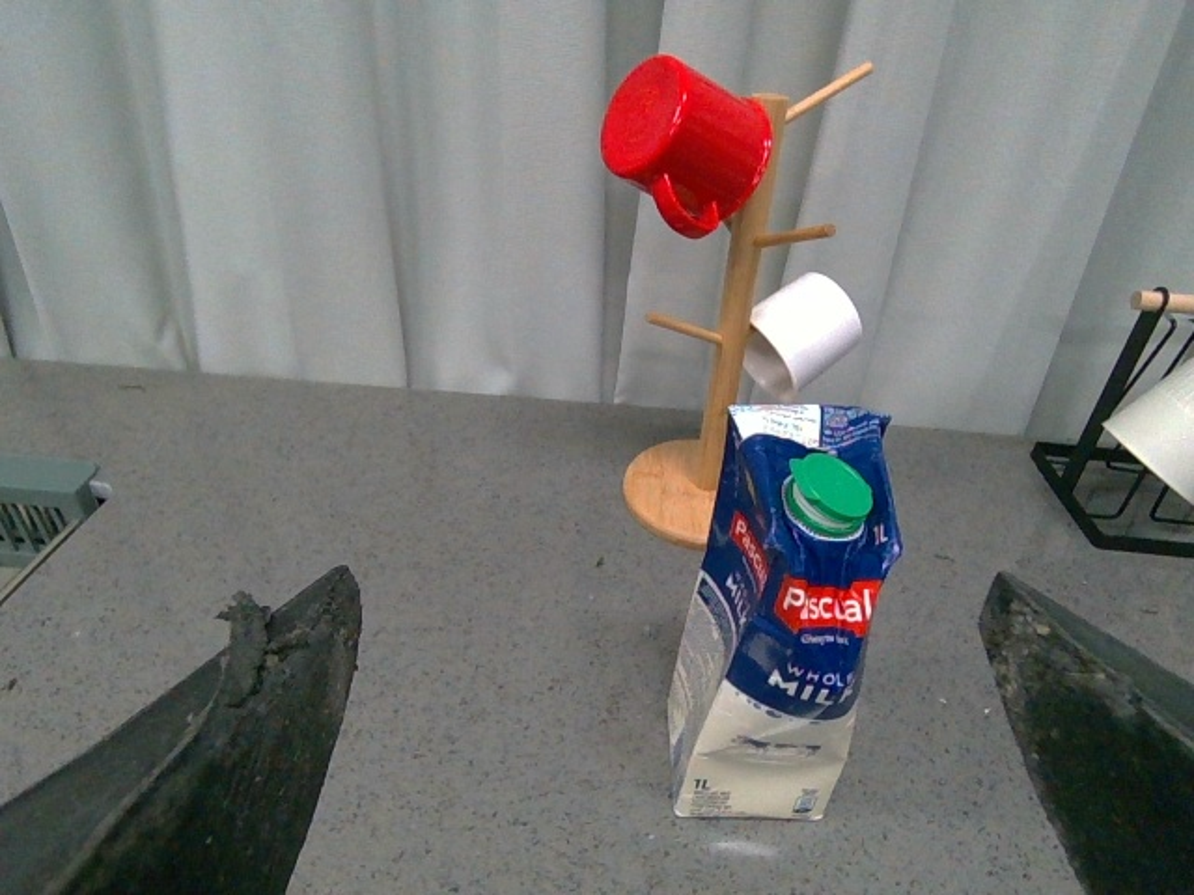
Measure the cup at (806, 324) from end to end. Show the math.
Physical size ~ 8.9 cm
Edges: (751, 376), (842, 291)
Apparent size = sqrt((842 - 751)**2 + (376 - 291)**2) = 125 px
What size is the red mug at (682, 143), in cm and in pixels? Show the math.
Physical size ~ 9.4 cm
Edges: (613, 97), (753, 191)
Apparent size = sqrt((753 - 613)**2 + (191 - 97)**2) = 169 px
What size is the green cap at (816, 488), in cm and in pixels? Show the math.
Physical size ~ 3.0 cm
Edges: (791, 472), (863, 519)
Apparent size = sqrt((863 - 791)**2 + (519 - 472)**2) = 86 px
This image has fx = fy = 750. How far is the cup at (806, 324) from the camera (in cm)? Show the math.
Distance = focal length * physical size / apparent size = 750 * 8.9 / 125 = 53.4 cm
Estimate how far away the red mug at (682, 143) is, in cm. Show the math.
Distance = focal length * physical size / apparent size = 750 * 9.4 / 169 = 41.7 cm
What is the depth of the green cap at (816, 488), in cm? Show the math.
Distance = focal length * physical size / apparent size = 750 * 3.0 / 86 = 26.2 cm
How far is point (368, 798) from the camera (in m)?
0.369
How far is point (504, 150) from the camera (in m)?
0.592
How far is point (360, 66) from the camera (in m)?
0.570
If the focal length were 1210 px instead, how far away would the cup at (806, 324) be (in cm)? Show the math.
Distance = focal length * physical size / apparent size = 1210 * 8.9 / 125 = 86.2 cm
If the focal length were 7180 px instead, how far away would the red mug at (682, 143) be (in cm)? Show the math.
Distance = focal length * physical size / apparent size = 7180 * 9.4 / 169 = 399.4 cm
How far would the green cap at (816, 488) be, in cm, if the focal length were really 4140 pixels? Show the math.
Distance = focal length * physical size / apparent size = 4140 * 3.0 / 86 = 144.4 cm
